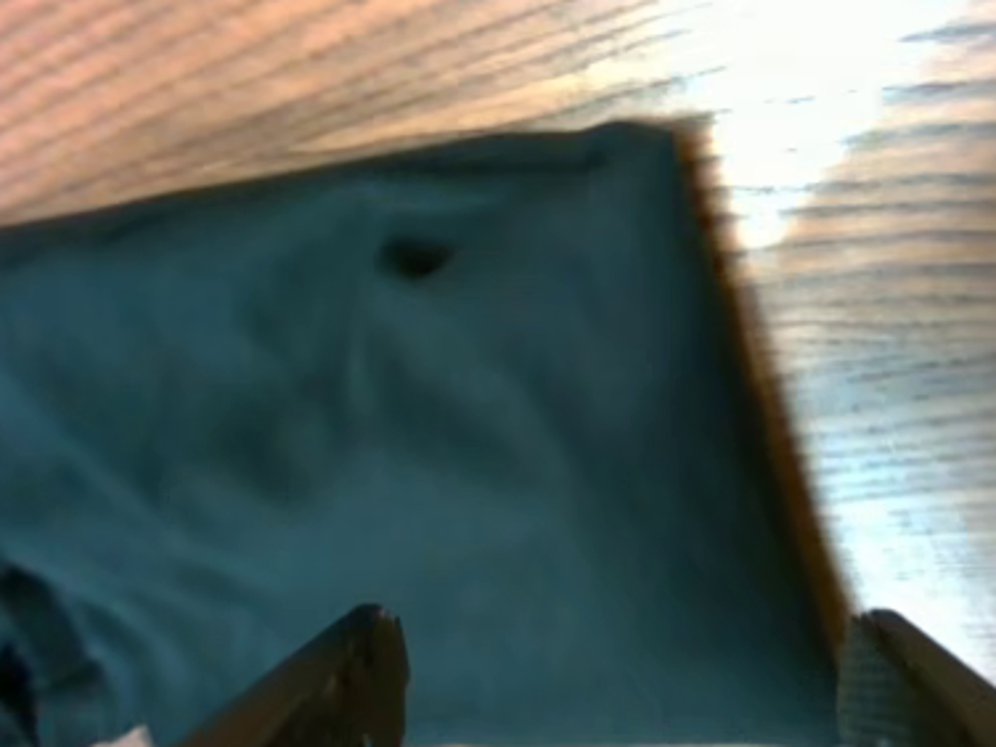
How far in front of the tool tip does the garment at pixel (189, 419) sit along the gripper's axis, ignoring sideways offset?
11.6 centimetres
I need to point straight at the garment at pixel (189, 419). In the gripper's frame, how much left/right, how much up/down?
11.0 centimetres to the left, 3.8 centimetres down
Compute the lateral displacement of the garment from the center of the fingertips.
11.0 centimetres to the left
